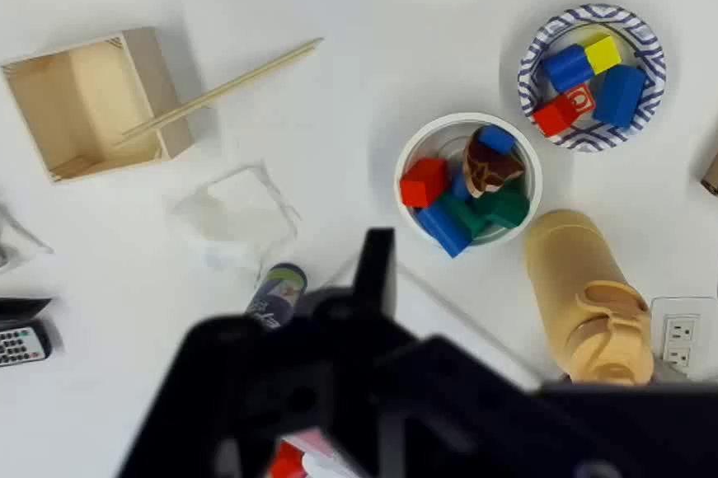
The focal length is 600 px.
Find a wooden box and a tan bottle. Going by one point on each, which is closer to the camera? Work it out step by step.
Wooden box: at (92, 87), depth ≈ 63.7 cm
Tan bottle: at (593, 310), depth ≈ 51.0 cm
Depths: 51.0 < 63.7
Answer: tan bottle
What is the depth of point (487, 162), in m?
0.639
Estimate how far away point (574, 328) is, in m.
0.519
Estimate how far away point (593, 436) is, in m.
0.076
